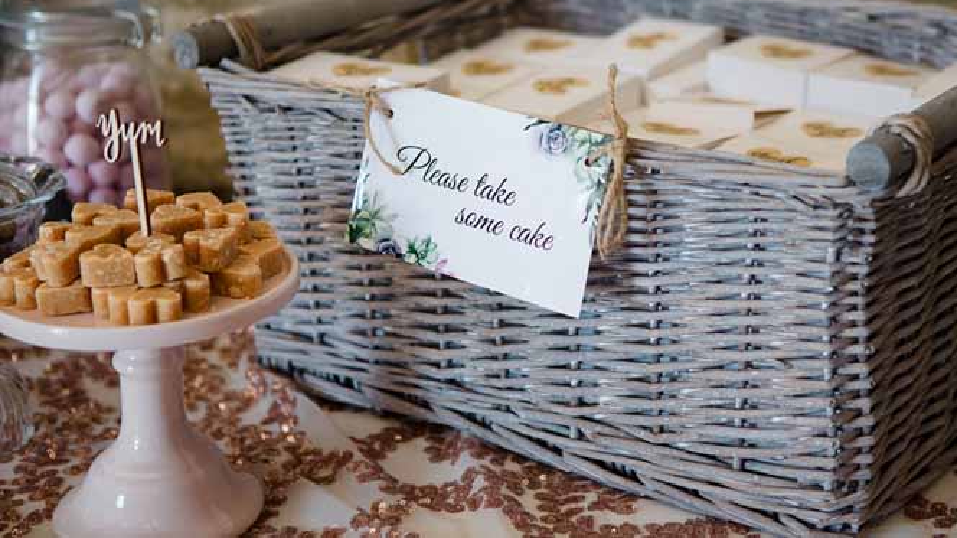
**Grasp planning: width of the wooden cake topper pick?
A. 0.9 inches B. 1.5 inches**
B

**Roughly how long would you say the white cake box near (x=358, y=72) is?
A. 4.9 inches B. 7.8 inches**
A

